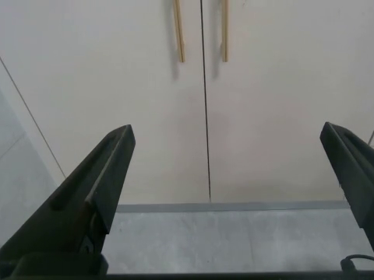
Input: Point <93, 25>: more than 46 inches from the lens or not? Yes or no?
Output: No.
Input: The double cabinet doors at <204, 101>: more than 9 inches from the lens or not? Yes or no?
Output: Yes.
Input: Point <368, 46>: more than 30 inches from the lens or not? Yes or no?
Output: No.
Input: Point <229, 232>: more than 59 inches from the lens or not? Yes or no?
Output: No.
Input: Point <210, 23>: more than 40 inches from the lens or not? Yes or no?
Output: No.
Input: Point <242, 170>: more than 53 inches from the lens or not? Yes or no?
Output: No.
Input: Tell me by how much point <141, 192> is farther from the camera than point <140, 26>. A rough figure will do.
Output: Approximately 11 inches.
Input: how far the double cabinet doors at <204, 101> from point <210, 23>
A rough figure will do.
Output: Approximately 6 inches.
